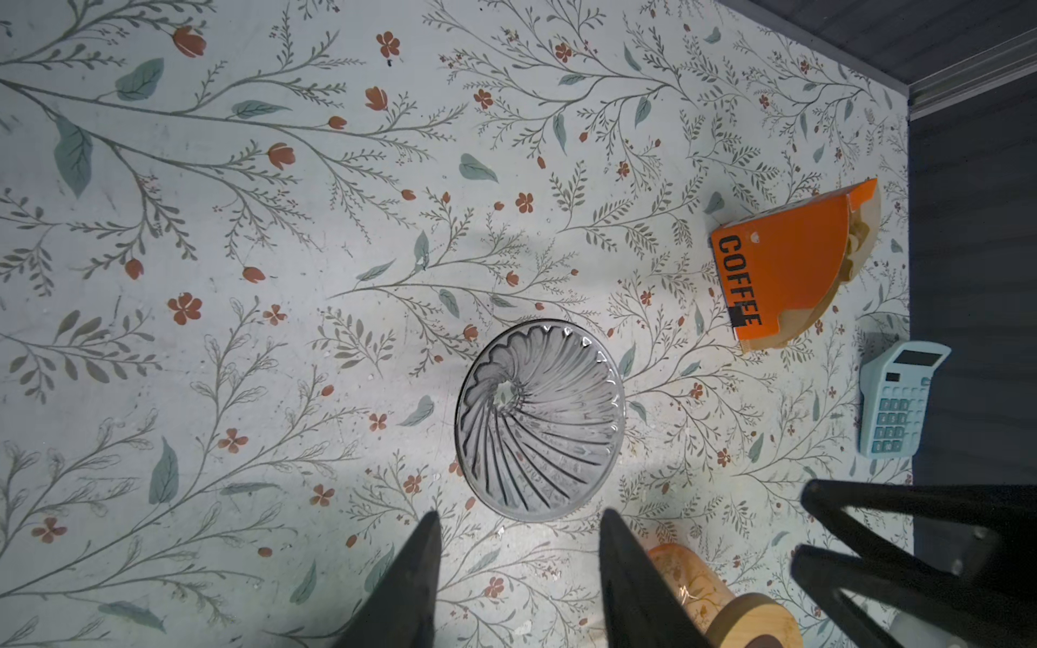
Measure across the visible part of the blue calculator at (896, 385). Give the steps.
Physical size ≈ 14.5 cm
Edges: (872, 459), (912, 341)
Size in pixels = √((912 - 872)² + (459 - 341)²) = 125 px
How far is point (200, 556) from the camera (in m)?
0.217
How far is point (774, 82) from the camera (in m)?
0.422
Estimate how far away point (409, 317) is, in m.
0.265
